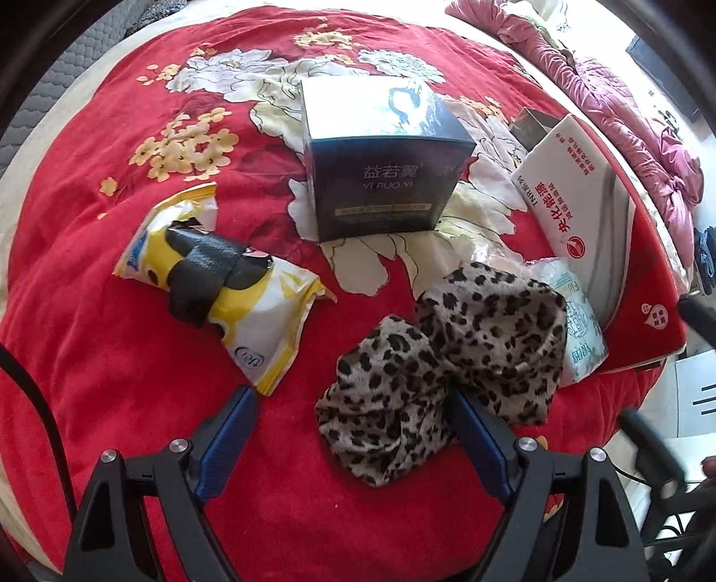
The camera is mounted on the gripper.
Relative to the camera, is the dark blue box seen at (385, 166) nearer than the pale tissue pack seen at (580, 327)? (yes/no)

Yes.

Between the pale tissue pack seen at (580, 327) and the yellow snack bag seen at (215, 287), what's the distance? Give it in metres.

0.201 metres.

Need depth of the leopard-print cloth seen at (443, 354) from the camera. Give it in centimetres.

10.2 centimetres.

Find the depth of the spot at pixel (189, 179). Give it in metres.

0.138 metres.

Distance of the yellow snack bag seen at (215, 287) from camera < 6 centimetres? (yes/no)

No.

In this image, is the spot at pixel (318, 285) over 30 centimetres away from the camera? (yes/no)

No.

